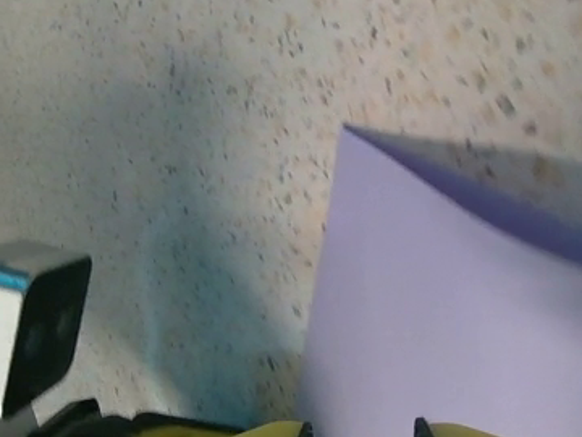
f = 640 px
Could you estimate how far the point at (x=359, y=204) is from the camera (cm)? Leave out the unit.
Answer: 17.1
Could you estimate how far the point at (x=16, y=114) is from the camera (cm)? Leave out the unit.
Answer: 43.6
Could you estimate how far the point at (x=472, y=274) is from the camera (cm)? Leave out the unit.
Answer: 14.3
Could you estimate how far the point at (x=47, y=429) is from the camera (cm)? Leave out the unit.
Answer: 22.2
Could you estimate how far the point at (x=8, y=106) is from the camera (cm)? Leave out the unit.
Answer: 44.8
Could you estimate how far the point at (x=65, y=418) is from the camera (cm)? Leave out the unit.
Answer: 23.6
